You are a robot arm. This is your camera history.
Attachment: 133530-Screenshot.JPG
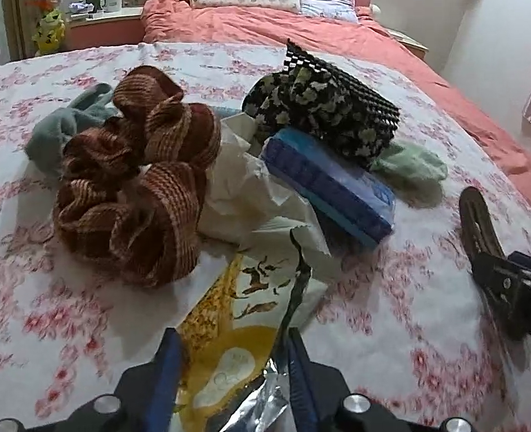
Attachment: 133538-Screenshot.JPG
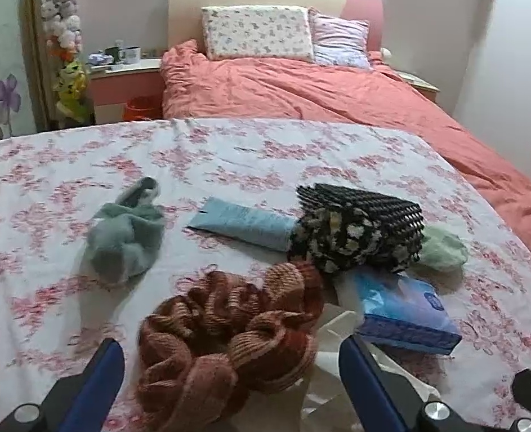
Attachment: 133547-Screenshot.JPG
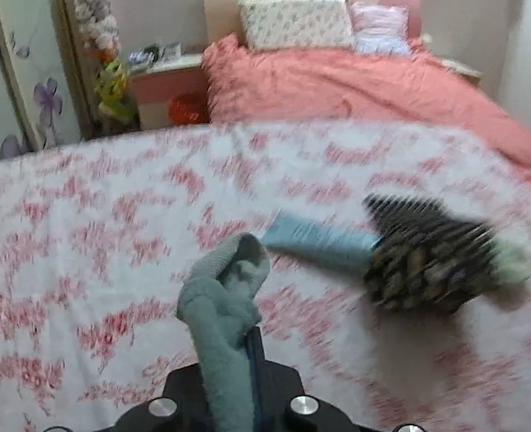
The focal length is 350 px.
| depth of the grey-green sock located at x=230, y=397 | 7.9 centimeters |
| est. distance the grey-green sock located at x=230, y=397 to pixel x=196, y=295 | 3.7 centimeters |
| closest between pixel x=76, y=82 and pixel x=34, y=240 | Pixel x=34, y=240 |
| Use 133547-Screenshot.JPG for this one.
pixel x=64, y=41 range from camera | 170.8 centimeters |
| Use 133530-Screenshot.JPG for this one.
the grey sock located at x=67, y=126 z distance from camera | 16.0 centimeters |
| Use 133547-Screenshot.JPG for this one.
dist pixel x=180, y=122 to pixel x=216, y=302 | 179.5 centimeters |
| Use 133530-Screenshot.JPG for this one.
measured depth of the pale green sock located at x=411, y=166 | 22.4 centimeters |
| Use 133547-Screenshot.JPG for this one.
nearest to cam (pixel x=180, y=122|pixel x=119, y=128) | Pixel x=180, y=122 |
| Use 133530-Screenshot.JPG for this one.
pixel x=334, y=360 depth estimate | 13.3 centimeters |
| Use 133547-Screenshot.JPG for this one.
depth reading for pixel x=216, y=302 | 10.7 centimeters |
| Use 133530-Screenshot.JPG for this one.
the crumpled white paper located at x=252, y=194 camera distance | 14.8 centimeters |
